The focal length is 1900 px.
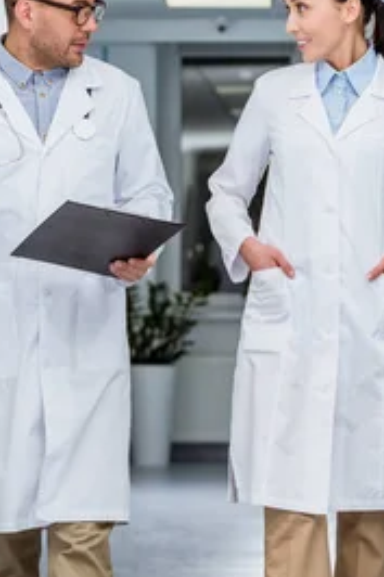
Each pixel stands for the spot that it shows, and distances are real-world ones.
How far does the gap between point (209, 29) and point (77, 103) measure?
769 cm

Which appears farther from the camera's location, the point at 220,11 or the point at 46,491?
the point at 220,11

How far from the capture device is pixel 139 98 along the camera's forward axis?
145 inches

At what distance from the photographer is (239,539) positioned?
7470 millimetres

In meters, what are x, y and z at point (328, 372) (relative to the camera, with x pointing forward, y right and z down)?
(3.36, 0.24, 0.15)

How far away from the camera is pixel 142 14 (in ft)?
35.8

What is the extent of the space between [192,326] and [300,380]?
7.70 m

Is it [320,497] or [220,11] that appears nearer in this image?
[320,497]

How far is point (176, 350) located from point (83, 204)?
25.4 feet

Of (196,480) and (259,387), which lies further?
(196,480)

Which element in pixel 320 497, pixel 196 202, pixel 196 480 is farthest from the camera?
pixel 196 202

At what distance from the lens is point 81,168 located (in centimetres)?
354

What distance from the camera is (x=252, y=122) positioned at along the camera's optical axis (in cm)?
349

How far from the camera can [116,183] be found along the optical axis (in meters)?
3.68

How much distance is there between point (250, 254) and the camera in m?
3.41

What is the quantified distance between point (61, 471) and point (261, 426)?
37 centimetres

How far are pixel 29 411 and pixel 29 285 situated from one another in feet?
0.75

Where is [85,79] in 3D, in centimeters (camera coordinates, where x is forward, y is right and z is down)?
(360, -20, -40)

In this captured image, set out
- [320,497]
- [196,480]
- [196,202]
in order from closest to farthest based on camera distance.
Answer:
[320,497]
[196,480]
[196,202]

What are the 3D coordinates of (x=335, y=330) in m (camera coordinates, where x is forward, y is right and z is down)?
(3.37, 0.25, 0.07)

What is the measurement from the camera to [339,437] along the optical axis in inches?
133

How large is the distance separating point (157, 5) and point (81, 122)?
7150mm

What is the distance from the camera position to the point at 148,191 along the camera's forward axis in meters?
3.66
